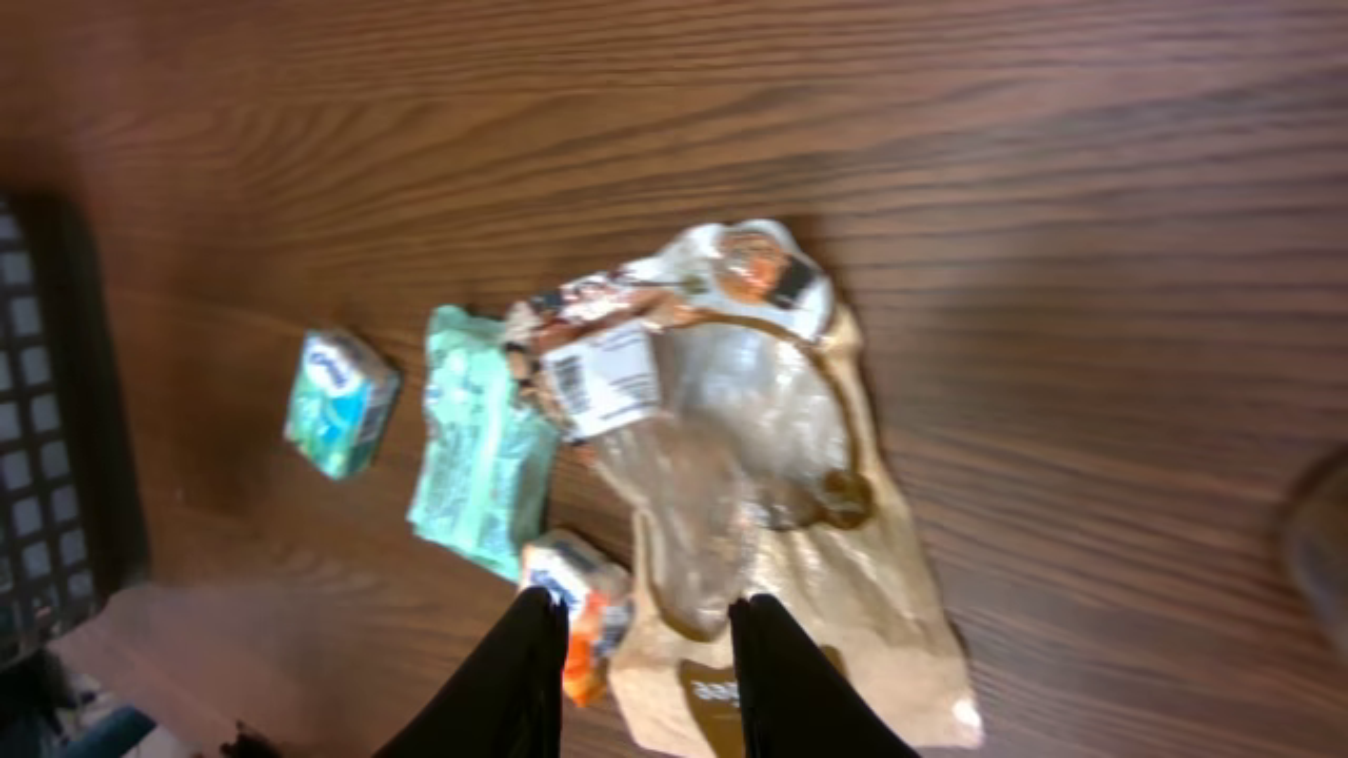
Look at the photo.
Q: Given a 6.6 cm finger opening, is the white paper label too wide? Return a boolean.
A: False
Q: I need the image direction: is the teal packet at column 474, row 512 up or down from the white paper label in this shot?
A: down
